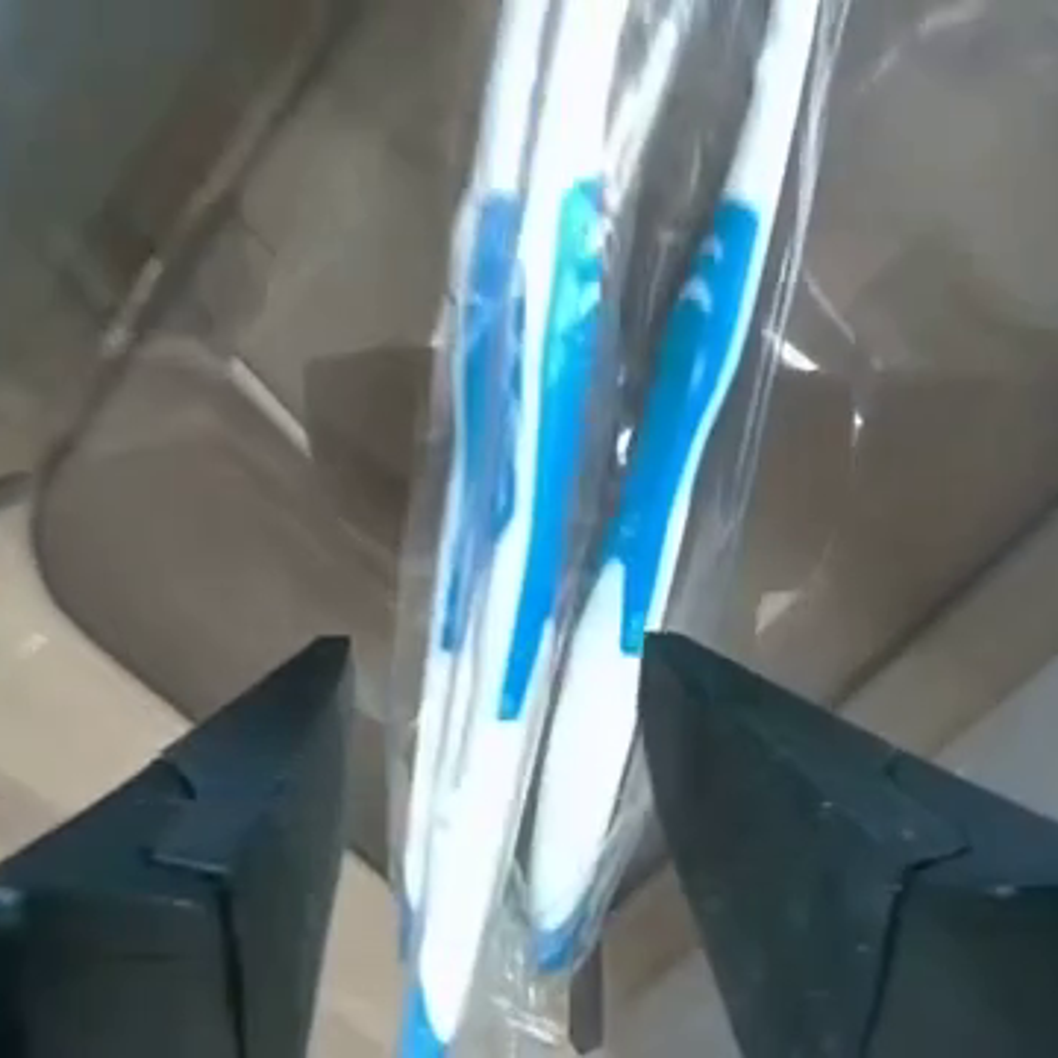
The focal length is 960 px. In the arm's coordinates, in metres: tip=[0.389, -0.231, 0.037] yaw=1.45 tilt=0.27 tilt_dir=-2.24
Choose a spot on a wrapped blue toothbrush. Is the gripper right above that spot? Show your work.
Wrapped blue toothbrush: at (586, 559)
Going straight down, the gripper lands at: (526, 663)
Error right in the image ≈ 0.006 m
Error up in the image ≈ 0.010 m
Image right, in the arm's axes = (cos(yaw), sin(yaw)) = (cos(1.45), sin(1.45)) = (0.121, 0.993)
Image up, in the arm's axes = (-sin(yaw), cos(yaw)) = (-0.993, 0.121)
Move = error right × image right + error up × image up = 0.006 × (0.121, 0.993) + 0.010 × (-0.993, 0.121) = (-0.009, 0.007) m
Target = tip + move = (0.389, -0.231) + (-0.009, 0.007) = (0.380, -0.224) m
Distance to move = √((-0.009)² + 0.007²) = 0.011 m
Lined up (within 0.02 m)? 0.011 < 0.02, so yes
